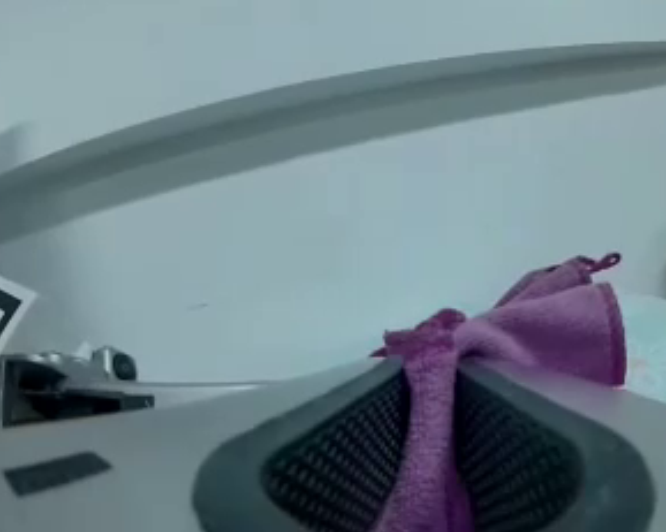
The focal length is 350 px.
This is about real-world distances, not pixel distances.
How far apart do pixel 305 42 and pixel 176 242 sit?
65.8cm

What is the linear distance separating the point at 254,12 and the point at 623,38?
4.098 feet

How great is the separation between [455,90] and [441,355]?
3.529ft

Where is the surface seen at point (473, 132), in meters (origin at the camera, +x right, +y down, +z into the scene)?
(0.427, -0.410, 0.964)

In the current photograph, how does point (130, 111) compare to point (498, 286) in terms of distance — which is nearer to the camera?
point (130, 111)

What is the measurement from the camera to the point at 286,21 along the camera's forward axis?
808 mm

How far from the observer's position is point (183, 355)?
41.16 inches

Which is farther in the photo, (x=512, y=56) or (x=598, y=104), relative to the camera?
(x=598, y=104)

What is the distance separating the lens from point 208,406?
88mm

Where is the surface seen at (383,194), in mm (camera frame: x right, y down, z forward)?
(142, -203, 991)

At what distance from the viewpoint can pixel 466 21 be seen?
78.7cm

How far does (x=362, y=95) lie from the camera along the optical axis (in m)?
0.960

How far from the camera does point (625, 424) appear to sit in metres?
0.058

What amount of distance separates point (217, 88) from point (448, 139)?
67.1 cm

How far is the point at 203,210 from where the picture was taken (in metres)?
1.010

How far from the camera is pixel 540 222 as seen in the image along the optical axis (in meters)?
0.983
